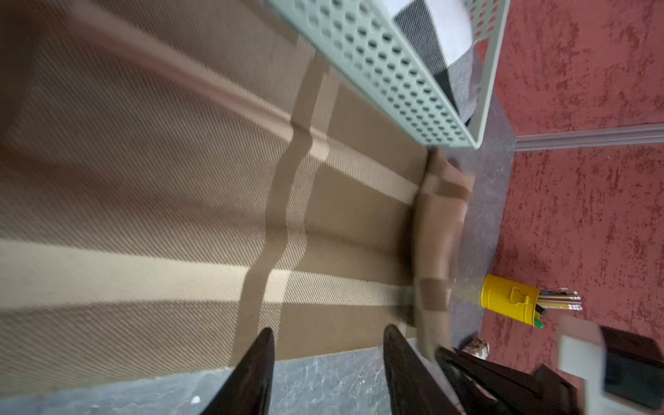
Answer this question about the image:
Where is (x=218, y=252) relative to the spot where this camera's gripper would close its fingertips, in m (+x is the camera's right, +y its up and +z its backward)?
(-0.089, 0.015, -0.090)

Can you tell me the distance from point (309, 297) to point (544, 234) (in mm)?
791

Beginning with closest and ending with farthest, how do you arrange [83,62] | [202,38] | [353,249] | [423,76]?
1. [83,62]
2. [202,38]
3. [423,76]
4. [353,249]

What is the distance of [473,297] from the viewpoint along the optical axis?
614mm

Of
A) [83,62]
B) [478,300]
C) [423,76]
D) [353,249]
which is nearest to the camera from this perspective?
[83,62]

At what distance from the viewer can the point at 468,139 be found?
295 millimetres

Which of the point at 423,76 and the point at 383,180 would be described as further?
the point at 383,180

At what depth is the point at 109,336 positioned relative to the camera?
0.484ft

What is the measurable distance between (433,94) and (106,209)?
0.284 meters

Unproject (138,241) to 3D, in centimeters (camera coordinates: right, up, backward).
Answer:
(-12.6, -2.3, -15.3)

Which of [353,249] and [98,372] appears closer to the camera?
[98,372]

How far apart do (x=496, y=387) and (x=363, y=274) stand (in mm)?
157

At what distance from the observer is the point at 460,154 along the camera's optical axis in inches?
18.70

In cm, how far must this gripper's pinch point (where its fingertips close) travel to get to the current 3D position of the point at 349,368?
26.2

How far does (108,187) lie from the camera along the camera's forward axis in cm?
14.1

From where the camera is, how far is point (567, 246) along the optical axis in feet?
2.119

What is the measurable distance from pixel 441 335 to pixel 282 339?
184mm

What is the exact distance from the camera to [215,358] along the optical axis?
0.191m

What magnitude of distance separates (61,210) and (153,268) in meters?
0.056

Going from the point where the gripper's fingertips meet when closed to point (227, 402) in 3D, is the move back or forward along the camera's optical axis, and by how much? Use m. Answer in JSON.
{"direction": "back", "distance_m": 0.034}

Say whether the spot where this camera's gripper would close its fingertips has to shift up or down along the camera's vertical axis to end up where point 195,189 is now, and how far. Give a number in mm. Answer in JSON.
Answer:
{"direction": "up", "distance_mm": 62}

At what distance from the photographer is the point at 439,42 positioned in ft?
0.801

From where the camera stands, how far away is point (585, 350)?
162 mm

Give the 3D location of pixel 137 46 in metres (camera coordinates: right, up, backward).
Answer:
(-0.120, 0.093, -0.144)

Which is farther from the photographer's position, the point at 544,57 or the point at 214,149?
the point at 544,57

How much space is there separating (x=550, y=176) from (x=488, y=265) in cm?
33.0

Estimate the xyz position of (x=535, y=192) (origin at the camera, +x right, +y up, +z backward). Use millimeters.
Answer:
(645, 38, -729)
